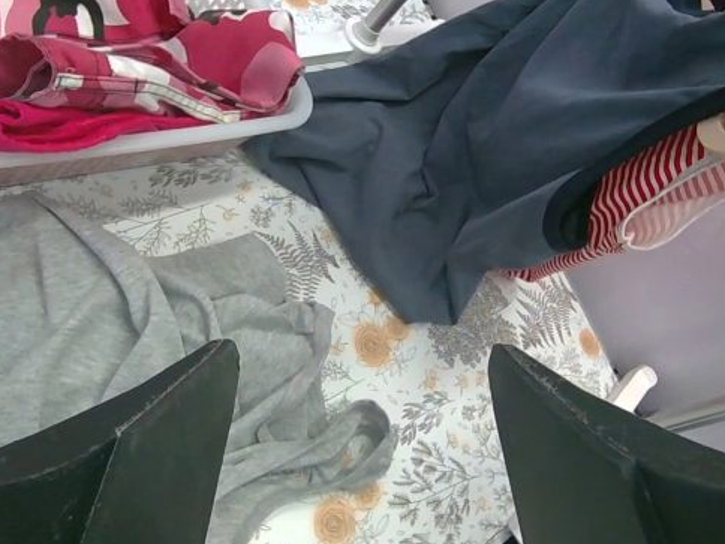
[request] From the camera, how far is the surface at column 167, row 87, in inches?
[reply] Depth: 16.2 in.
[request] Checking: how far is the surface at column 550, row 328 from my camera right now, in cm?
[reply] It's roughly 76.2 cm from the lens.
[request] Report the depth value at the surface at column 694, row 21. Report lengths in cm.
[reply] Close to 43.9 cm.
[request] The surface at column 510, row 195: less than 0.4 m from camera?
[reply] no
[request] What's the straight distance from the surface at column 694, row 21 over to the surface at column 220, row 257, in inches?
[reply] It's about 16.2 in.
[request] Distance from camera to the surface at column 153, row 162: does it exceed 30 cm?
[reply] yes
